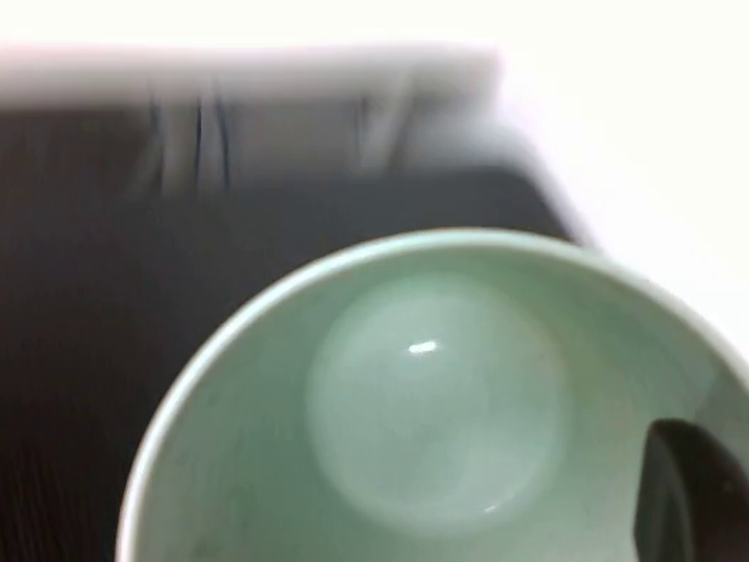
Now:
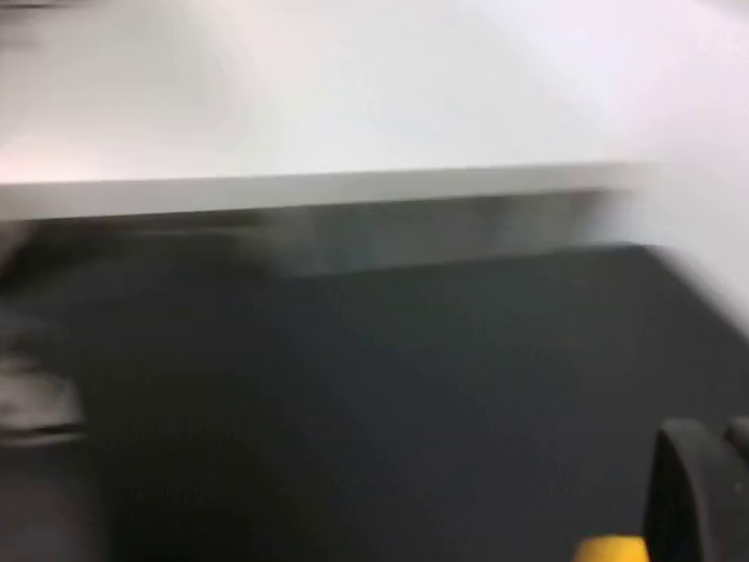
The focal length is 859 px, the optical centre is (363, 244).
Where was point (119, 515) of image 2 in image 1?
out of view
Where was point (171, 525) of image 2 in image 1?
out of view
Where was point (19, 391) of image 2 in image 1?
out of view
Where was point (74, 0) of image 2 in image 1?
out of view
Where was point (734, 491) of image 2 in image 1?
on the gripper
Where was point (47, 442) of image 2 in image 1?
out of view
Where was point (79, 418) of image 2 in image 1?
out of view
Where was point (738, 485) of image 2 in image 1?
on the gripper
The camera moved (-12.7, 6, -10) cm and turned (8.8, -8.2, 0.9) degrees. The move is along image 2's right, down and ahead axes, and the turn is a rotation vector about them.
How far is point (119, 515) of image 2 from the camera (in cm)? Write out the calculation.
Match in image 1: out of view, so can't triangulate
Estimated depth ≈ 46.3 cm
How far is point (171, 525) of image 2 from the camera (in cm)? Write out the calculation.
Match in image 1: out of view, so can't triangulate
Estimated depth ≈ 46.4 cm
